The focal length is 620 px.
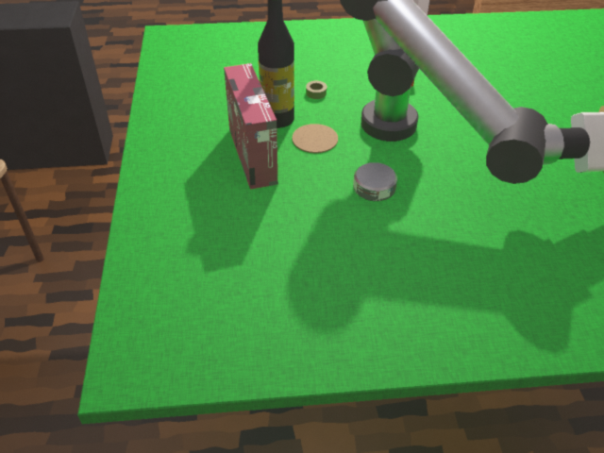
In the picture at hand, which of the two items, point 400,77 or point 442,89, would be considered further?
point 400,77

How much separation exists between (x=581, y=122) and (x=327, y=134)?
0.510m

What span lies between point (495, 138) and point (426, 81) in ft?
1.584

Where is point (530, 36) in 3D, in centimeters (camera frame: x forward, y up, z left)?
(169.4, 51.6, -62.1)

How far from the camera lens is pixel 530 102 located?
1.469 meters

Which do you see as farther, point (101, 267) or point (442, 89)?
point (101, 267)

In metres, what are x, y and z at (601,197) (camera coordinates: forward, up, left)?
(1.235, 0.057, -0.593)

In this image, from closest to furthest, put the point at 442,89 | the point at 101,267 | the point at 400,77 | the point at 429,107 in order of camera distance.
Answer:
1. the point at 442,89
2. the point at 400,77
3. the point at 429,107
4. the point at 101,267

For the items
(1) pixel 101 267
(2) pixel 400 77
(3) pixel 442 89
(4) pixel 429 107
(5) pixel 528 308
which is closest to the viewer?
(5) pixel 528 308

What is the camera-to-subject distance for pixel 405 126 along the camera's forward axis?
52.69 inches

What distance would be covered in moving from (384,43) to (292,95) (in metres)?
0.234

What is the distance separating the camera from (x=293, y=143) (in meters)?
1.348

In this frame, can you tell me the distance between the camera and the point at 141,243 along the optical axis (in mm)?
1139

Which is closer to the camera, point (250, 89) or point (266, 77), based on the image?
point (250, 89)

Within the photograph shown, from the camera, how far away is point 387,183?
1.207 m

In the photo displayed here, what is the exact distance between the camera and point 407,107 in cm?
134.5

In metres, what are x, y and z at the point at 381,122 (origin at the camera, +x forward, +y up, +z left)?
(1.349, 0.226, -0.172)

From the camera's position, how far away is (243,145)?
1220 millimetres

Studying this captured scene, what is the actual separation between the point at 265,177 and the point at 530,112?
50.6 centimetres

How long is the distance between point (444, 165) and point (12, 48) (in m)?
1.785

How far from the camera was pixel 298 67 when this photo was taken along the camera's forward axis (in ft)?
5.157

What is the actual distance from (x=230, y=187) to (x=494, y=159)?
1.663ft

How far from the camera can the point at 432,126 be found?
139.7 cm
